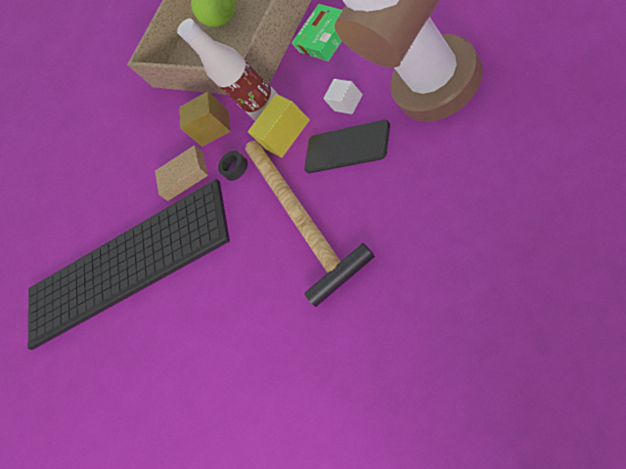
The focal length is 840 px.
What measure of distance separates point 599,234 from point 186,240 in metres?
0.661

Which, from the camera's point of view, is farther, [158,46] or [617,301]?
[158,46]

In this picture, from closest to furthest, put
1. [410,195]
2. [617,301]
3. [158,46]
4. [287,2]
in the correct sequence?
[617,301] < [410,195] < [287,2] < [158,46]

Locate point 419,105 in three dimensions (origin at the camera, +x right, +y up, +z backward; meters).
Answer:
(0.154, 0.188, -1.226)

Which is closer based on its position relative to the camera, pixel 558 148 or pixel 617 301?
pixel 617 301

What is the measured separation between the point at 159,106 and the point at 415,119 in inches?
22.78

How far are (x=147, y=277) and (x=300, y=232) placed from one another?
0.302 m

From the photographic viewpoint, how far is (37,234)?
1.642 metres

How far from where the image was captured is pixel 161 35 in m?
1.648

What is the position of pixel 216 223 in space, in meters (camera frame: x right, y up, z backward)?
(-0.156, 0.018, -1.365)

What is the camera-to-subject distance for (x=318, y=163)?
131.8 centimetres

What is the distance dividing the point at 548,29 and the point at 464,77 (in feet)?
0.459

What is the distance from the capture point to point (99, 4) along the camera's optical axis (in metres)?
1.921

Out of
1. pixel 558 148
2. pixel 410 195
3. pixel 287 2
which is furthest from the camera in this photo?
pixel 287 2

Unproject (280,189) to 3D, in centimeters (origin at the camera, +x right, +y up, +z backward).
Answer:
(-5.1, 7.1, -131.2)

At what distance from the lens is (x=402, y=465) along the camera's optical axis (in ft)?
3.364

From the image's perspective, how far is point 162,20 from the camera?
1.643 metres

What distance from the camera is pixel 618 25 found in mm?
1149

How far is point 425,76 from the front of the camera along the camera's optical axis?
1198 millimetres

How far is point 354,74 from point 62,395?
2.350 feet

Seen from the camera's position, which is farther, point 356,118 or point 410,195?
point 356,118

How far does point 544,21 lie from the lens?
122.0cm

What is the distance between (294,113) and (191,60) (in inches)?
14.57
